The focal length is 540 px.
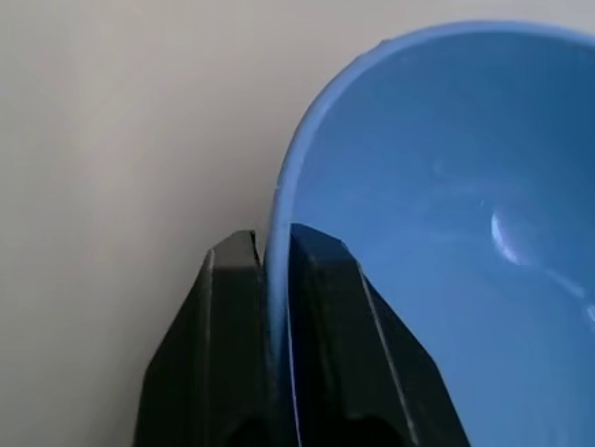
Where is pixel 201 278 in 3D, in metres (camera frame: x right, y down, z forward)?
(-0.013, 0.007, 0.072)

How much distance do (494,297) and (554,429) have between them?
3.5 centimetres

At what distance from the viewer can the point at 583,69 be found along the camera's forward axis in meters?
0.13

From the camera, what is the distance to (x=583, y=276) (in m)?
0.16

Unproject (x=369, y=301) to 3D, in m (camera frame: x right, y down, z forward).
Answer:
(0.009, 0.010, 0.072)

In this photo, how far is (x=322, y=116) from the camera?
8.7 cm

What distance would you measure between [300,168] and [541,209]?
0.10 meters

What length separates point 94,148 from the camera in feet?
0.49

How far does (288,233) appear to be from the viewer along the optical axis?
0.264 feet

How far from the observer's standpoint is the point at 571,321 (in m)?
0.15

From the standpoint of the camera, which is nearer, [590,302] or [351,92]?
[351,92]

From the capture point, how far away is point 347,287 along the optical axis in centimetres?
7.2

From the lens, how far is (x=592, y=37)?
125 millimetres

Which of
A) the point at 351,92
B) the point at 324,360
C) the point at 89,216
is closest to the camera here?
the point at 324,360

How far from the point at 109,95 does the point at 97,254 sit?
5.2cm

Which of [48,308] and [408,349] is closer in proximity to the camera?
[408,349]

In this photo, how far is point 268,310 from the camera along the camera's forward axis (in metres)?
0.08

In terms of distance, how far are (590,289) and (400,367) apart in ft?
0.38

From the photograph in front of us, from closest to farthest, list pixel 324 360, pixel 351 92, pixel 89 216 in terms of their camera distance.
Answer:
pixel 324 360 → pixel 351 92 → pixel 89 216

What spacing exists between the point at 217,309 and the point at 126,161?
9.6 cm

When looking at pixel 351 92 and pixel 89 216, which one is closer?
pixel 351 92

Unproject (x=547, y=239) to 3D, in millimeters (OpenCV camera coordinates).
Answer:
(69, 4, 156)

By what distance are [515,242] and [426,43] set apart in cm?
7.4
